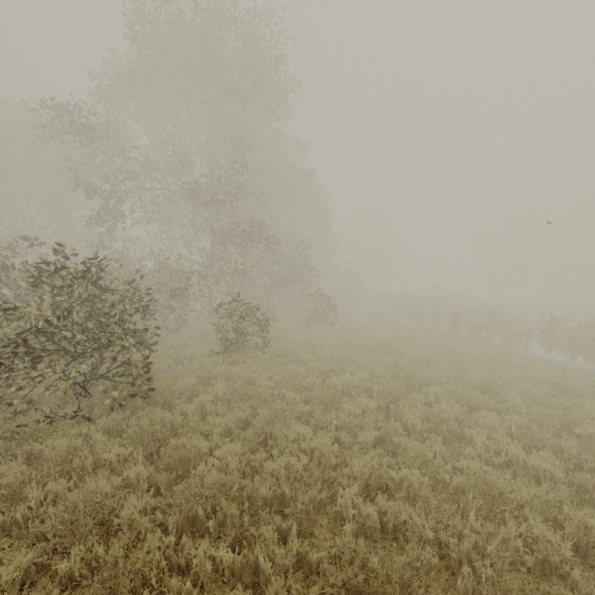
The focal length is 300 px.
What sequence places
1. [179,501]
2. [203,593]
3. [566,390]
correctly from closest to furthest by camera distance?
1. [203,593]
2. [179,501]
3. [566,390]

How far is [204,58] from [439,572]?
18.1 m

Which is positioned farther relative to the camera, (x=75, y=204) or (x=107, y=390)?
(x=75, y=204)

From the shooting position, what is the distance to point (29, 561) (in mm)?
3195

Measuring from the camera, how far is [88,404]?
282 inches

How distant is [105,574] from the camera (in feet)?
9.58

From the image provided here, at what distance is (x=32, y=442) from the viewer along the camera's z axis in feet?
17.0

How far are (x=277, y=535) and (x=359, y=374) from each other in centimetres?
547

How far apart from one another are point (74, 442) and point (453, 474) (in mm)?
6259

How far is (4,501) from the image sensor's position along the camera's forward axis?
401cm

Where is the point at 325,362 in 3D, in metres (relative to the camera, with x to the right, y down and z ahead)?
(0.97, 2.22, 10.23)

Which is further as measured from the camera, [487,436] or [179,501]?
[487,436]

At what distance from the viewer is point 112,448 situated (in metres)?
4.94

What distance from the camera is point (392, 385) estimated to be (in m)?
7.97

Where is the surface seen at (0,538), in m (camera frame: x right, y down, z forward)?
(-3.78, 3.07, 3.79)

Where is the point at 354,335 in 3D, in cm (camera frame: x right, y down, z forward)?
(304, 200, 1580)

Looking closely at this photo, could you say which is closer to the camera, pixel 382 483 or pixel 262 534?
pixel 262 534

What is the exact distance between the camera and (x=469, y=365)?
10773 mm

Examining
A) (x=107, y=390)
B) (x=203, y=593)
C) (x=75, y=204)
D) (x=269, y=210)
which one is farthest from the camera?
(x=75, y=204)

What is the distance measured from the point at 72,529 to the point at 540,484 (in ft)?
23.0
